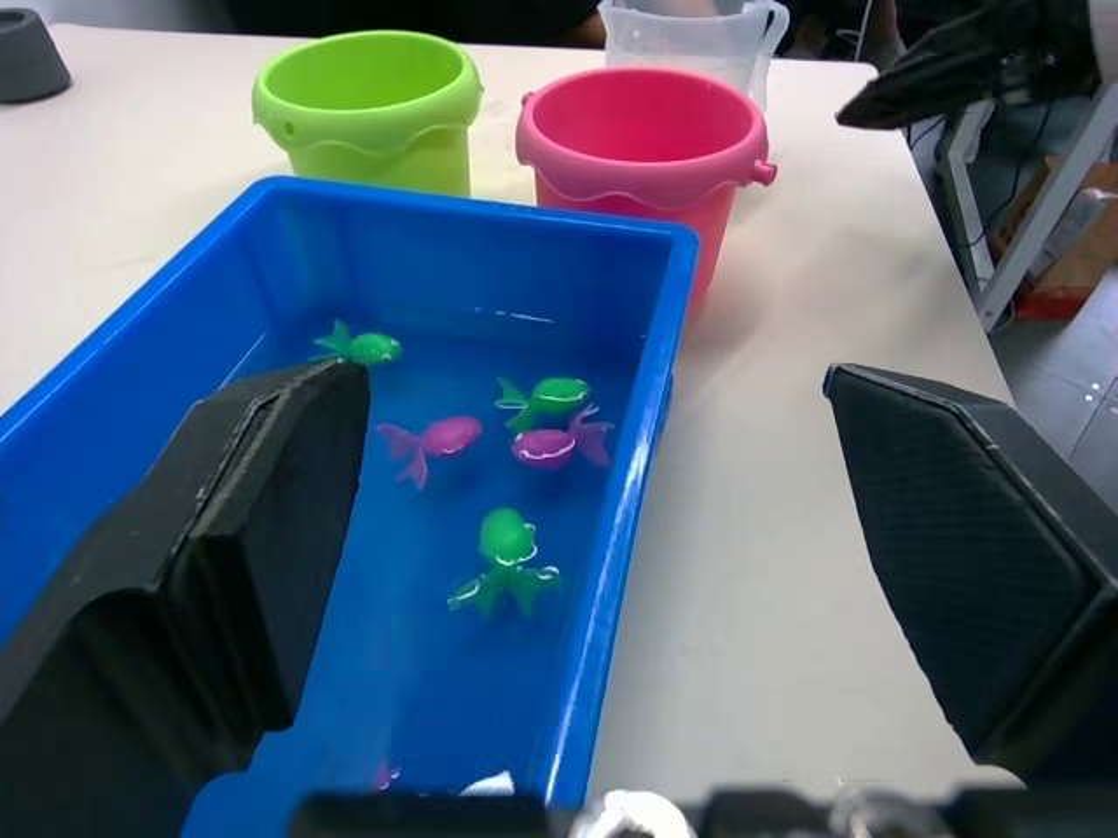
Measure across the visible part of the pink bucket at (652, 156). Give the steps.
Real size ≈ 11.3 cm
Edge pixels: (543, 88), (731, 206)
Apparent size = sqrt((731 - 543)^2 + (206 - 88)^2) = 222 px
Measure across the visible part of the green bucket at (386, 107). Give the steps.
Real size ≈ 11.2 cm
Edge pixels: (253, 91), (471, 118)
Apparent size = sqrt((471 - 253)^2 + (118 - 91)^2) = 220 px
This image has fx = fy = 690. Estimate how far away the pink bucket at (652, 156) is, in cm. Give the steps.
Depth = focal length * real size / apparent size = 690 * 11.3 / 222 = 35.1 cm
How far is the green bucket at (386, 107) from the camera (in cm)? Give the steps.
Depth = focal length * real size / apparent size = 690 * 11.2 / 220 = 35.1 cm
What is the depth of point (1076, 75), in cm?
32.3
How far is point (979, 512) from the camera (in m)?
0.067
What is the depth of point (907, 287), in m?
0.392
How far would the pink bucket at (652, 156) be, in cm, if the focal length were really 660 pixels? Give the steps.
Depth = focal length * real size / apparent size = 660 * 11.3 / 222 = 33.6 cm
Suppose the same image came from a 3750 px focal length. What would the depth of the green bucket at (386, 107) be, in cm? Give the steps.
Depth = focal length * real size / apparent size = 3750 * 11.2 / 220 = 190.9 cm
